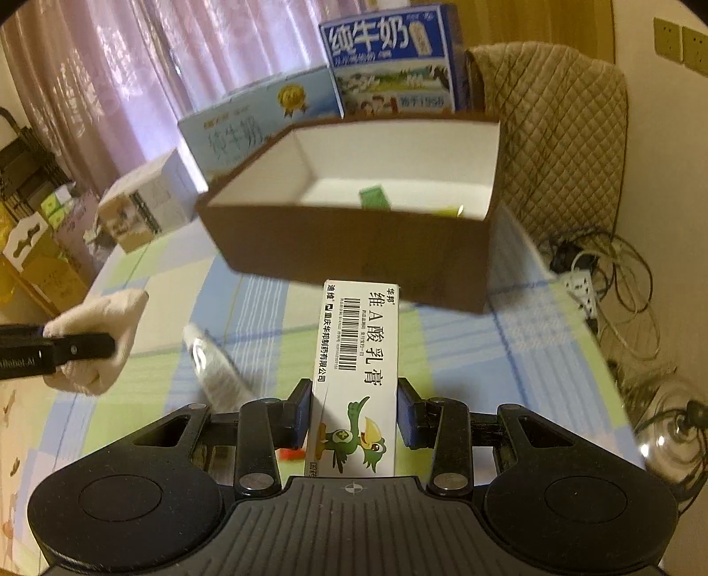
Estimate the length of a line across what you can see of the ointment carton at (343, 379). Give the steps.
True size ~ 3.5 cm
Edges: (312, 378), (397, 382)
Apparent size = sqrt((397 - 312)**2 + (382 - 378)**2) = 85 px
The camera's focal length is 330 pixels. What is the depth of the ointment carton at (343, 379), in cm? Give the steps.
Distance from the camera = focal length * true size / apparent size = 330 * 3.5 / 85 = 13.6 cm
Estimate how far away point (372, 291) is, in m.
0.152
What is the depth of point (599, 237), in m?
0.703
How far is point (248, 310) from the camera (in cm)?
39.3
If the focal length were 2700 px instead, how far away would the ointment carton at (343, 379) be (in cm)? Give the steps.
Distance from the camera = focal length * true size / apparent size = 2700 * 3.5 / 85 = 111.2 cm
